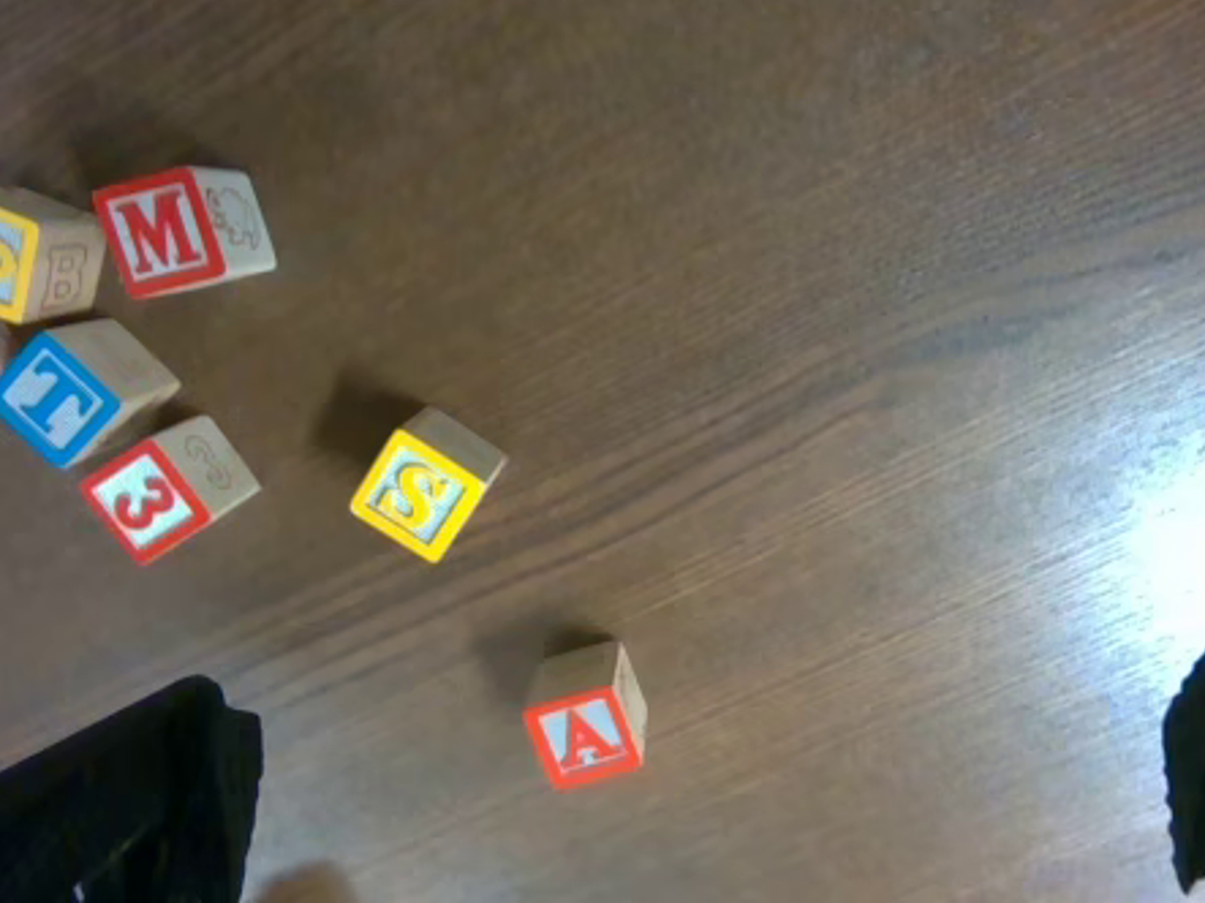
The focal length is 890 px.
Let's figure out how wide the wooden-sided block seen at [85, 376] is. 4.1 centimeters.
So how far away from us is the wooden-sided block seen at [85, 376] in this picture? 25.1 centimeters.
